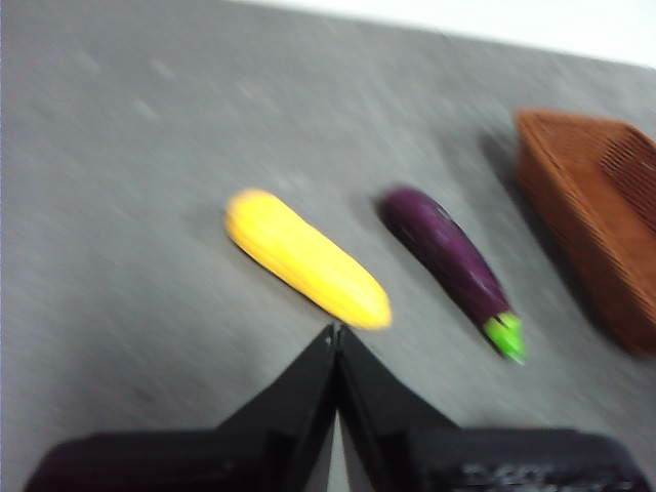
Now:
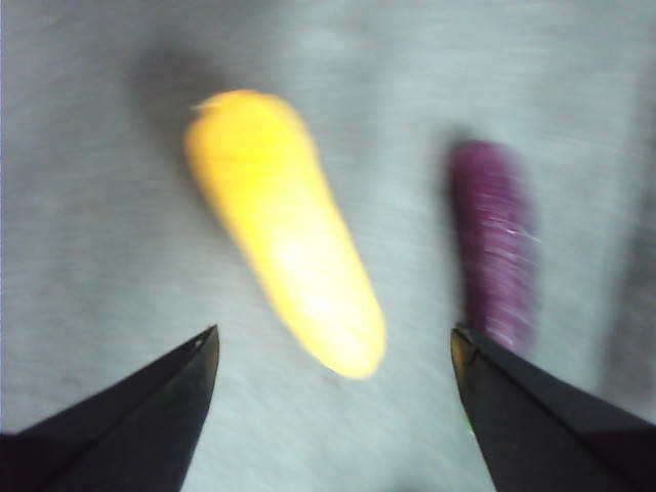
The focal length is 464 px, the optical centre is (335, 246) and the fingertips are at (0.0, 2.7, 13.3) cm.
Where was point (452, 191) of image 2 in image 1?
[393, 217]
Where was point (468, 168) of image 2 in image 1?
[400, 196]
